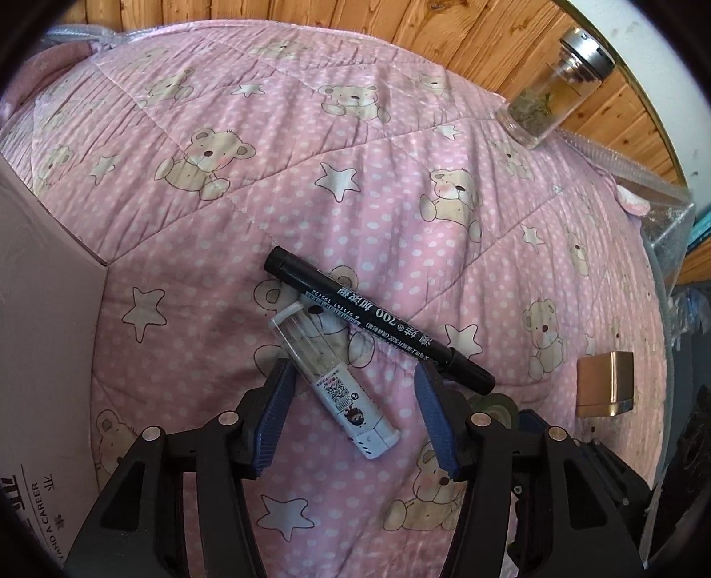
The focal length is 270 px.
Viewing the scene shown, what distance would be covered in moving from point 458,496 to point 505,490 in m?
0.104

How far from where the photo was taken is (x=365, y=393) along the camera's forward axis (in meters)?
0.120

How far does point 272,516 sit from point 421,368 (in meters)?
0.102

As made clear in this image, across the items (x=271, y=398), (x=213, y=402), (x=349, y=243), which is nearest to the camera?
(x=271, y=398)

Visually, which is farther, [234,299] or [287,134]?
[287,134]

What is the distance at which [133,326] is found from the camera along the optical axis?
0.341 ft

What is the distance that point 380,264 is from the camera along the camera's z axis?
0.146m

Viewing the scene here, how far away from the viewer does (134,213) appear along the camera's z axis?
119mm

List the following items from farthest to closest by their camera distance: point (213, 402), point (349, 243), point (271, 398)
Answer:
point (349, 243) > point (213, 402) > point (271, 398)

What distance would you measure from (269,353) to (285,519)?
3.32 inches

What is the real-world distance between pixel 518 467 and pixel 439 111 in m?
0.281

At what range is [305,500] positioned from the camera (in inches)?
4.00

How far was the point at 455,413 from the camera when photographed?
0.081m

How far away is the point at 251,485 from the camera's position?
0.098 metres

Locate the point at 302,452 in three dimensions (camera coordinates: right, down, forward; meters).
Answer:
(-0.023, 0.072, 0.109)

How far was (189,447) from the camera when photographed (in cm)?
6.3

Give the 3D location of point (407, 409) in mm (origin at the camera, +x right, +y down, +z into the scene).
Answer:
(28, 57, 127)

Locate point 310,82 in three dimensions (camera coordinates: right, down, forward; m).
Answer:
(-0.037, -0.186, 0.186)

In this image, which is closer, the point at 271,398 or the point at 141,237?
the point at 271,398

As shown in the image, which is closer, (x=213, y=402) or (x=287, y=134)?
(x=213, y=402)

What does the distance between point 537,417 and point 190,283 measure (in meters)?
0.214

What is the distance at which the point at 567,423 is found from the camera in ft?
0.501

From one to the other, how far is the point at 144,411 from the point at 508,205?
11.27 inches
